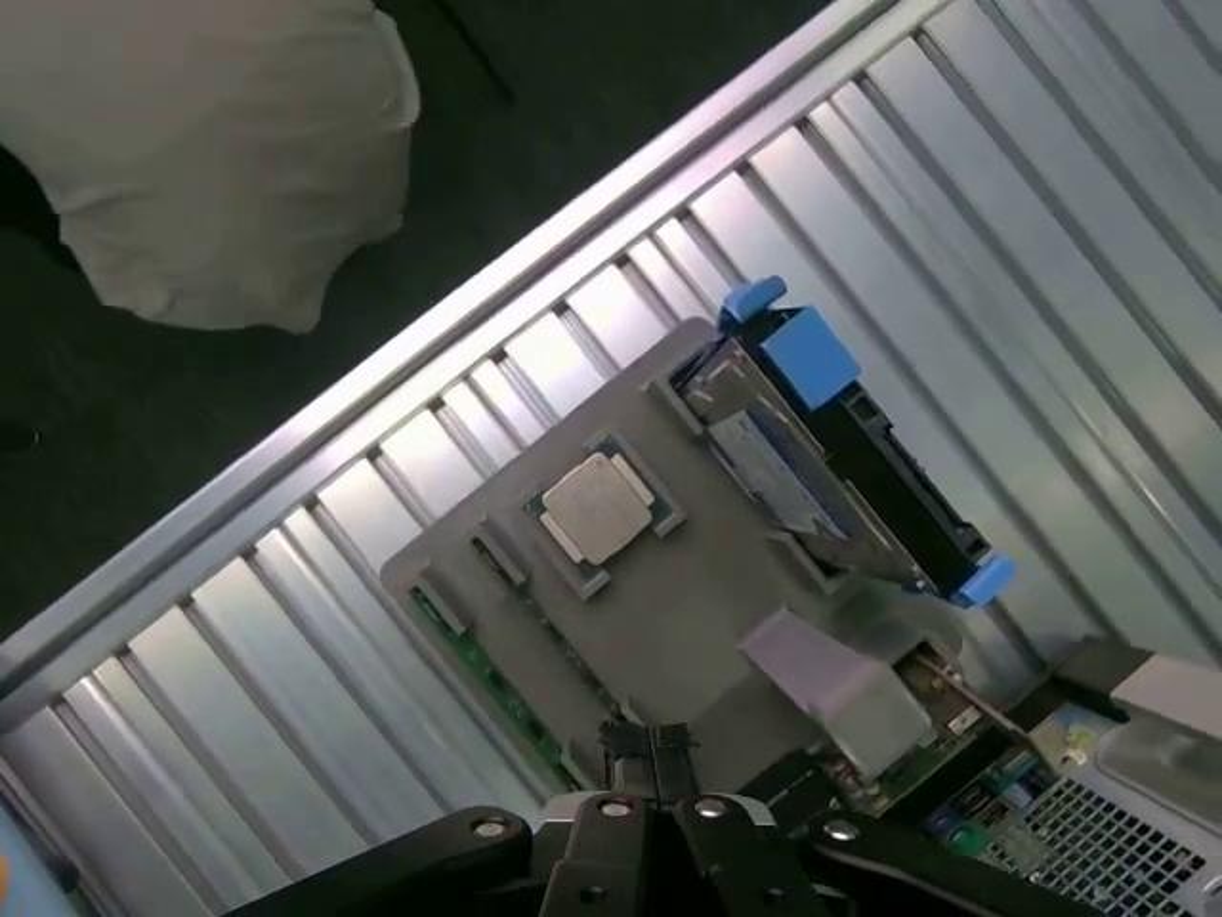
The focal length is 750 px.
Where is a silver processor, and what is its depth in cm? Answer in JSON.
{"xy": [608, 507], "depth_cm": 36.0}
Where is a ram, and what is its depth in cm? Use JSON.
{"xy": [499, 692], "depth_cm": 34.8}
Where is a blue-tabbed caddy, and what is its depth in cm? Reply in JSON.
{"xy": [841, 428], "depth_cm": 22.9}
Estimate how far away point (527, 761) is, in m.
0.37
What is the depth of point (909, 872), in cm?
9.2
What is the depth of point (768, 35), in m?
1.28
